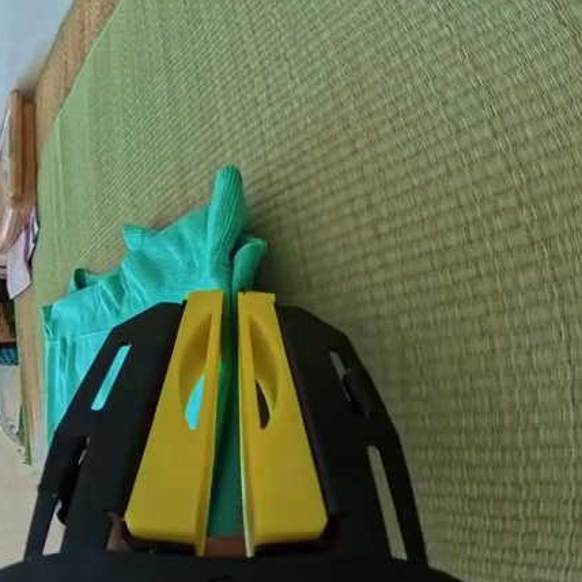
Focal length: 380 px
the point at (x=45, y=215) camera depth (meters)	0.825
depth at the point at (x=275, y=63) (meters)	0.281
distance camera to the point at (x=33, y=309) (meters)	0.916
distance from the point at (x=555, y=458) to the point at (x=45, y=215) (meters)	1.039
depth order the point at (x=352, y=261) vs the point at (x=555, y=458) - farther	point at (x=352, y=261)
camera depth of the point at (x=443, y=327) (meters)	0.199
